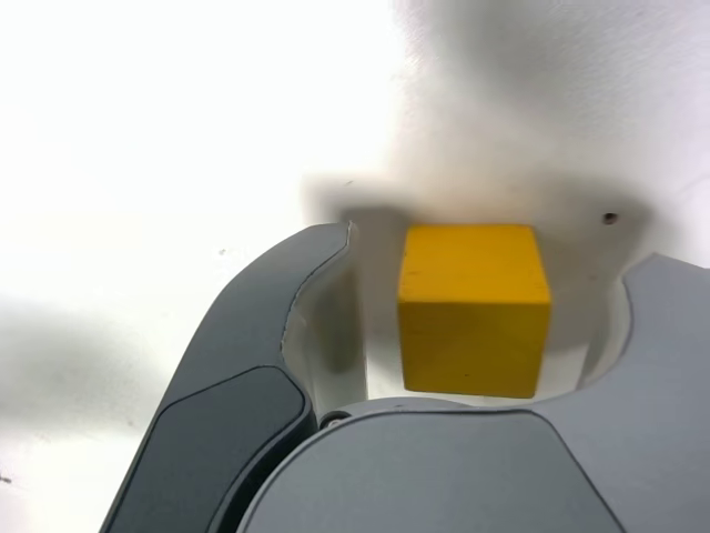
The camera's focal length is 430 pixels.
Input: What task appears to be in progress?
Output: The gripper appears to be picking up or releasing a block.
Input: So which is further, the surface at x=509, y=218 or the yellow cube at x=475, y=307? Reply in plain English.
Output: Farther: the surface at x=509, y=218
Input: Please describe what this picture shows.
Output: A yellow-orange cube rests on a white surface between the open grey jaws of a gripper.
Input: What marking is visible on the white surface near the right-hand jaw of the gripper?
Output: A small dark spot
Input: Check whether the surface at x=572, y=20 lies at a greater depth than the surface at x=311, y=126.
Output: no
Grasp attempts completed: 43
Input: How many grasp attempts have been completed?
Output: A total of 43 grasp attempts have been completed.
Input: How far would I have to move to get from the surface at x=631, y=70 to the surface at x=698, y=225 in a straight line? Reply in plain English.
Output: Straight line: 5.5 cm.
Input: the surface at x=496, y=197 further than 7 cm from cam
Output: yes
